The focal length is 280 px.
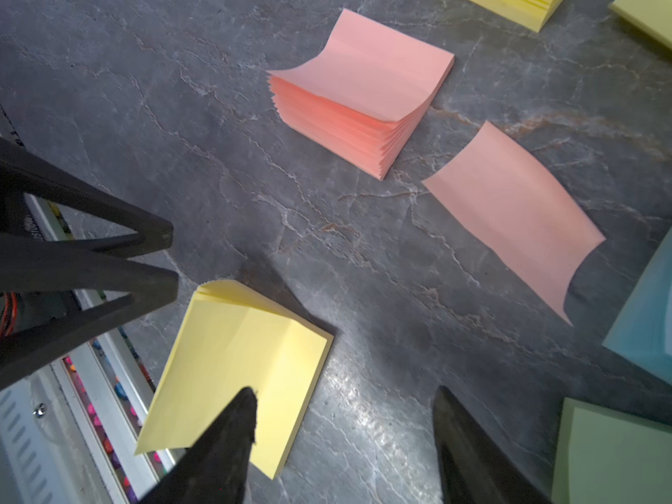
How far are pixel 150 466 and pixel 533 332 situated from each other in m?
0.25

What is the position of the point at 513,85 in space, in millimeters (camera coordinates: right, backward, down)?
(96, -150, -85)

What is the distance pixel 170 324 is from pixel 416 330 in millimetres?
167

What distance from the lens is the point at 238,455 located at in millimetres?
85

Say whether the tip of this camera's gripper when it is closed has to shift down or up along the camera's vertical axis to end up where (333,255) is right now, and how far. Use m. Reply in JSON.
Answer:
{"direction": "up", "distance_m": 0.047}

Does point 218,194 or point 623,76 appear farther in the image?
point 218,194

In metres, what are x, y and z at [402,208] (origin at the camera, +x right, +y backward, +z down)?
(0.038, -0.161, -0.023)

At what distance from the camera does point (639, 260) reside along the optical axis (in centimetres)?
12.6

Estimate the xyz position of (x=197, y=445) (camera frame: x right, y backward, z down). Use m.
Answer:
(-0.034, -0.070, 0.044)

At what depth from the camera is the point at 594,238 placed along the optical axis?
13.2cm

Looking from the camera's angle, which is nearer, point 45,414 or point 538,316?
point 538,316

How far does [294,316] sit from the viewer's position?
16.8cm

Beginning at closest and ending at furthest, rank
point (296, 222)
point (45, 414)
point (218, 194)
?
point (296, 222) → point (218, 194) → point (45, 414)

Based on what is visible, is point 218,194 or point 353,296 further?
point 218,194

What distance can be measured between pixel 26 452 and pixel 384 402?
286 millimetres

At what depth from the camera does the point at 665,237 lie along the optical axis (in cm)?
12.4

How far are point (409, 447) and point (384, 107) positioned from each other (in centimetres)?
17.2

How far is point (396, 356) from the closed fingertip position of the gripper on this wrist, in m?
0.07

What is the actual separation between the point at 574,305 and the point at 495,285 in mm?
34

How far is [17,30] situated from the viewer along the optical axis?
302mm

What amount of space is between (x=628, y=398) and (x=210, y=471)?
0.17 m

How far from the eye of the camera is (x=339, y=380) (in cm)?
16.1

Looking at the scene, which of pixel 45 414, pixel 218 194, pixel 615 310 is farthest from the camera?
pixel 45 414

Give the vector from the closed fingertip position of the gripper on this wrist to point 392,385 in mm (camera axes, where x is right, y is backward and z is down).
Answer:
(28, -56, 18)

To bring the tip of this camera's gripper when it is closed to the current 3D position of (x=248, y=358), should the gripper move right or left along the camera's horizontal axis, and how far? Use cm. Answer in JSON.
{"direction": "left", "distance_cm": 5.0}

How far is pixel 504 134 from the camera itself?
14.6cm

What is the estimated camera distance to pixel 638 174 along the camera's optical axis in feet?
0.42
